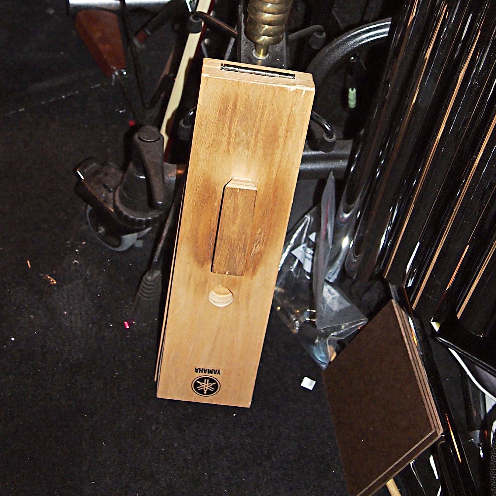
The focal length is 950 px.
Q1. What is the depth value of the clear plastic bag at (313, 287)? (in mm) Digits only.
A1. 1234

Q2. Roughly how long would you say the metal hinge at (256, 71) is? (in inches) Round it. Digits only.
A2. 3

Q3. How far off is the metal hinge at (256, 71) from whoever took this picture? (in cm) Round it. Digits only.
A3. 94

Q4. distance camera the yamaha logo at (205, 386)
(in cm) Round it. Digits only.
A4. 116

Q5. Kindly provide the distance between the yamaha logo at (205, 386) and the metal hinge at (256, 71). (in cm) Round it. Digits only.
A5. 41

